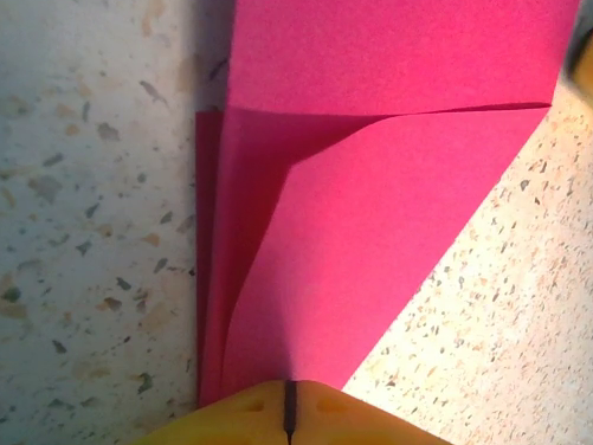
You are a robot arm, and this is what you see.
[request] What's the camera's distance to the spot at (252, 134)?
(a) 179 mm
(b) 291 mm
(c) 111 mm
(d) 68 mm
[reply] (d)
[request] Based on this photo, what's the distance between the spot at (149, 226) and the spot at (363, 258)?
(a) 28 mm
(b) 44 mm
(c) 18 mm
[reply] (b)
[request] I'd like the distance from the camera to the spot at (120, 218).
(a) 117 mm
(b) 32 mm
(c) 61 mm
[reply] (c)
[request] Which is nearer to the camera, would you say: the spot at (149, 226) or the spot at (363, 258)?
(a) the spot at (363, 258)
(b) the spot at (149, 226)
[reply] (b)
